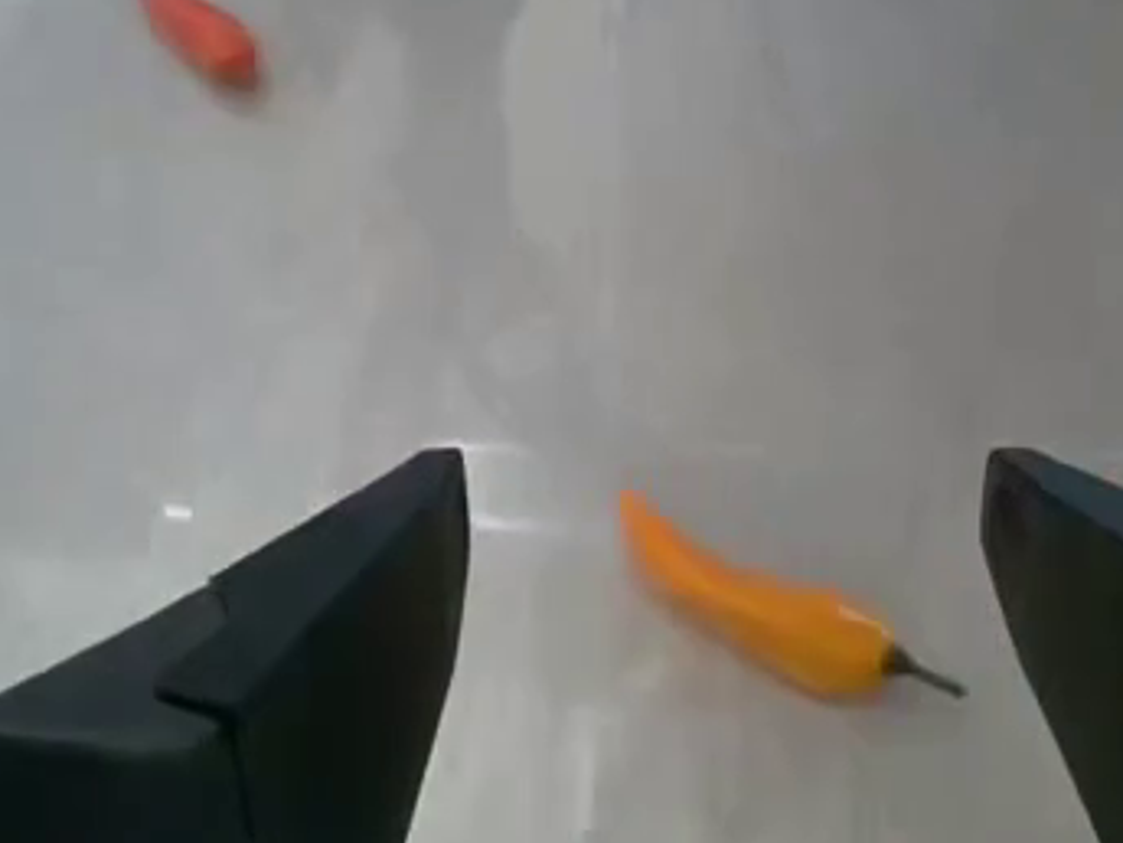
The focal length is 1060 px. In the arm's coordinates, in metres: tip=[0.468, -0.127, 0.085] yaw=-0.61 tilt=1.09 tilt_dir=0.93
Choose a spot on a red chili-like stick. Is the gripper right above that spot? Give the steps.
Red chili-like stick: at (197, 27)
Going straight down, the gripper lands at: (662, 791)
Offset right in the image ≈ -0.121 m
Offset up in the image ≈ 0.185 m
Image right, in the arm's axes = (cos(yaw), sin(yaw)) = (cos(-0.61), sin(-0.61)) = (0.820, -0.573)
Image up, in the arm's axes = (-sin(yaw), cos(yaw)) = (0.573, 0.820)
Move = offset right · image right + offset up · image up = -0.121 · (0.820, -0.573) + 0.185 · (0.573, 0.820) = (0.007, 0.221) m
Target = tip + move = (0.468, -0.127) + (0.007, 0.221) = (0.475, 0.094) m
Length of the move = √(0.007² + 0.221²) = 0.221 m
Lined up (within 0.02 m)? 0.221 ≥ 0.02, so no
